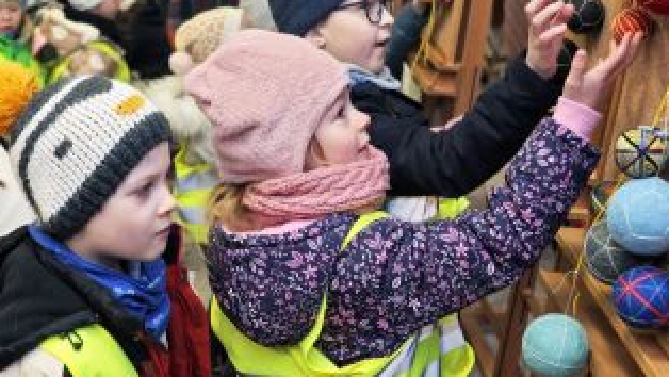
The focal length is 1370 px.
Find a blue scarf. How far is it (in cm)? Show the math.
Position in the image: (122, 284)
Opposite edges: (30, 231), (169, 309)
Size in the image = √((169 − 30)² + (309 − 231)²) = 159 px
Actual size ≈ 19.8 cm
Distance = focal length × actual size ÷ size in the image = 1370 × 19.8 ÷ 159 = 170.6 cm
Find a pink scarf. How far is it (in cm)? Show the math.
Position in the image: (322, 190)
Opposite edges: (246, 205), (386, 175)
Size in the image = √((386 − 246)² + (205 − 175)²) = 143 px
Actual size ≈ 18.0 cm
Distance = focal length × actual size ÷ size in the image = 1370 × 18.0 ÷ 143 = 172.4 cm
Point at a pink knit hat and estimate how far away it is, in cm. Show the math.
Position in the image: (265, 103)
Opposite edges: (226, 179), (297, 37)
Size in the image = √((297 − 226)² + (179 − 37)²) = 159 px
Actual size ≈ 20.1 cm
Distance = focal length × actual size ÷ size in the image = 1370 × 20.1 ÷ 159 = 173.2 cm
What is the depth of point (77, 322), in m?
1.59
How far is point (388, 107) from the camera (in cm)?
199.8
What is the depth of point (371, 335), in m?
1.78
